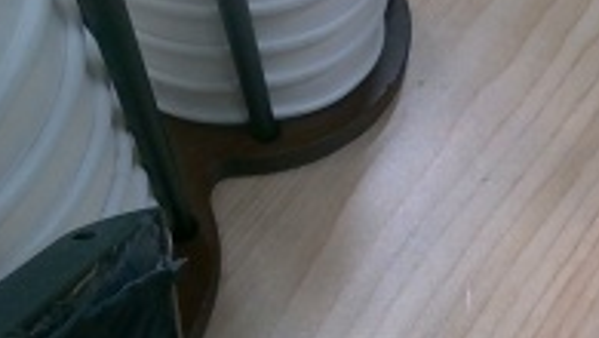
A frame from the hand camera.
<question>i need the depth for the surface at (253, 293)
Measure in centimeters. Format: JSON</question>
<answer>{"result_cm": 18.8}</answer>
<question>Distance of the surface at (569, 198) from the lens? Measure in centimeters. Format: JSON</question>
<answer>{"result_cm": 19.9}</answer>
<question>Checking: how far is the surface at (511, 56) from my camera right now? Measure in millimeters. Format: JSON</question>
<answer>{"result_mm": 231}</answer>
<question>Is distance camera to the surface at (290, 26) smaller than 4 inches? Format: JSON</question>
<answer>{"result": false}</answer>
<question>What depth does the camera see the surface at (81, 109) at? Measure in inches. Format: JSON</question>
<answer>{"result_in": 4.8}</answer>
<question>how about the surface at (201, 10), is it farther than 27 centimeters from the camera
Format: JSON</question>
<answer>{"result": false}</answer>
